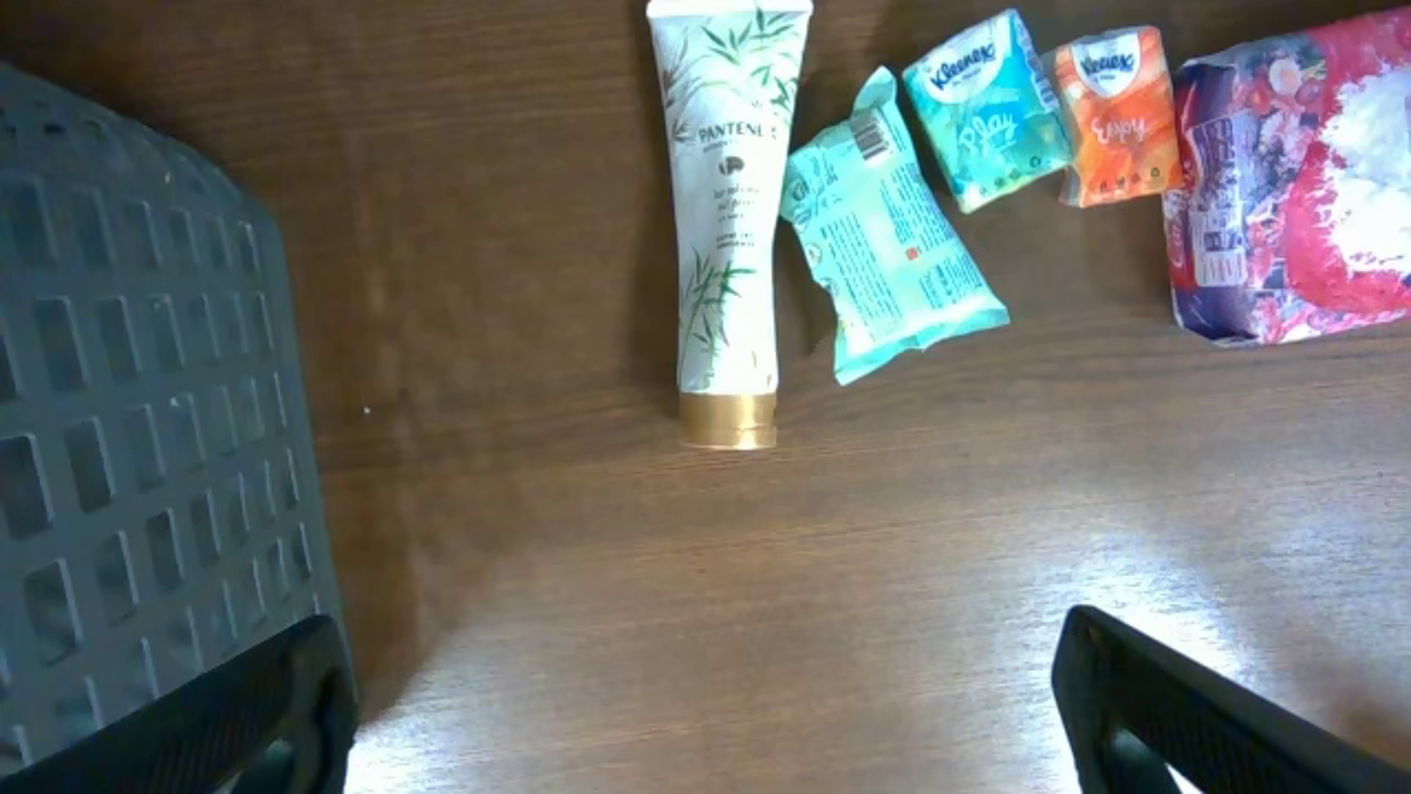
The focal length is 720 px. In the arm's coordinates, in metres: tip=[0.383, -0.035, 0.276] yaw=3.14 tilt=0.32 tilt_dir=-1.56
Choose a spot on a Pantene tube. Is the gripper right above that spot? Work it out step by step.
Pantene tube: at (728, 43)
Spot straight below the gripper: (707, 404)
Gap right in the image ≈ 0.009 m
Gap up in the image ≈ 0.165 m
Image right, in the arm's axes = (cos(yaw), sin(yaw)) = (cos(3.14), sin(3.14)) = (-1.000, 0.002)
Image up, in the arm's axes = (-sin(yaw), cos(yaw)) = (-0.002, -1.000)
Move = gap right × image right + gap up × image up = 0.009 × (-1.000, 0.002) + 0.165 × (-0.002, -1.000) = (-0.009, -0.165) m
Goal = tip + move = (0.383, -0.035) + (-0.009, -0.165) = (0.374, -0.200) m
Distance to move = √((-0.009)² + (-0.165)²) = 0.165 m
Lined up (within 0.02 m)? 0.165 ≥ 0.02, so no
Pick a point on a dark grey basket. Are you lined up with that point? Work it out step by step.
Dark grey basket: at (164, 539)
Spot straight below the gripper: (707, 404)
Gap right in the image ≈ -0.185 m
Gap up in the image ≈ -0.035 m
Image right, in the arm's axes = (cos(yaw), sin(yaw)) = (cos(3.14), sin(3.14)) = (-1.000, 0.002)
Image up, in the arm's axes = (-sin(yaw), cos(yaw)) = (-0.002, -1.000)
Move = gap right × image right + gap up × image up = -0.185 × (-1.000, 0.002) + (-0.035) × (-0.002, -1.000) = (0.185, 0.035) m
Goal = tip + move = (0.383, -0.035) + (0.185, 0.035) = (0.568, 0.000) m
Distance to move = √(0.185² + 0.035²) = 0.188 m
Lined up (within 0.02 m)? 0.188 ≥ 0.02, so no
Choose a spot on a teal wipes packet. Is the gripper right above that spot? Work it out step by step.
Teal wipes packet: at (894, 267)
Spot straight below the gripper: (707, 404)
Gap right in the image ≈ 0.085 m
Gap up in the image ≈ 0.063 m
Image right, in the arm's axes = (cos(yaw), sin(yaw)) = (cos(3.14), sin(3.14)) = (-1.000, 0.002)
Image up, in the arm's axes = (-sin(yaw), cos(yaw)) = (-0.002, -1.000)
Move = gap right × image right + gap up × image up = 0.085 × (-1.000, 0.002) + 0.063 × (-0.002, -1.000) = (-0.085, -0.063) m
Goal = tip + move = (0.383, -0.035) + (-0.085, -0.063) = (0.298, -0.098) m
Distance to move = √((-0.085)² + (-0.063)²) = 0.106 m
Lined up (within 0.02 m)? 0.106 ≥ 0.02, so no
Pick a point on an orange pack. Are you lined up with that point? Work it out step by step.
Orange pack: at (1110, 67)
Spot straight below the gripper: (707, 404)
Gap right in the image ≈ 0.185 m
Gap up in the image ≈ 0.156 m
Image right, in the arm's axes = (cos(yaw), sin(yaw)) = (cos(3.14), sin(3.14)) = (-1.000, 0.002)
Image up, in the arm's axes = (-sin(yaw), cos(yaw)) = (-0.002, -1.000)
Move = gap right × image right + gap up × image up = 0.185 × (-1.000, 0.002) + 0.156 × (-0.002, -1.000) = (-0.185, -0.156) m
Goal = tip + move = (0.383, -0.035) + (-0.185, -0.156) = (0.198, -0.191) m
Distance to move = √((-0.185)² + (-0.156)²) = 0.242 m
Lined up (within 0.02 m)? 0.242 ≥ 0.02, so no
